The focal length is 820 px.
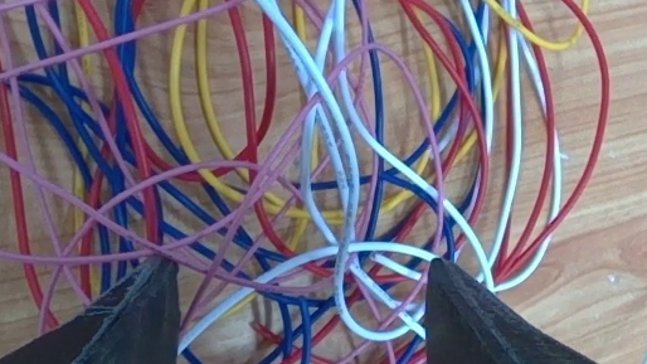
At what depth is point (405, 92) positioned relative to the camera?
8.56 inches

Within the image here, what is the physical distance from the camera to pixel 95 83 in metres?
0.181

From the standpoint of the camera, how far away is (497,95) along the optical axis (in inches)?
9.00

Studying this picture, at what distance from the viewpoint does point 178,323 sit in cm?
14.4

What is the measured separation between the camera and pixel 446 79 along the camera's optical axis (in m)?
0.223

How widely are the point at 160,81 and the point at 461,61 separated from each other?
0.271 ft

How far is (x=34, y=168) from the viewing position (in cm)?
17.5

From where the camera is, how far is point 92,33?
0.182m

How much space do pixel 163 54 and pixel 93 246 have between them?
47 millimetres

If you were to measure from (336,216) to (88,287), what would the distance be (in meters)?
0.060

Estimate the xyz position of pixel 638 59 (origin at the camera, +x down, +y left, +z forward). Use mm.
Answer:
(-38, -97, 254)

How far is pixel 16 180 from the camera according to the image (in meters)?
0.173

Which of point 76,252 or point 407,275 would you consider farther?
point 407,275

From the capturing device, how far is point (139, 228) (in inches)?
7.17

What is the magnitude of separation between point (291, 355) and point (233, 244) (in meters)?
0.030

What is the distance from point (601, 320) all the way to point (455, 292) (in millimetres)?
134

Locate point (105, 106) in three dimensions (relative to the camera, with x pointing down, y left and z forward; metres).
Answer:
(-0.017, 0.049, 0.182)

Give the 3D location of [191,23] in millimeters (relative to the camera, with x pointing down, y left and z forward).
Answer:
(-38, 31, 193)

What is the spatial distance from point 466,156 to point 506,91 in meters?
0.024
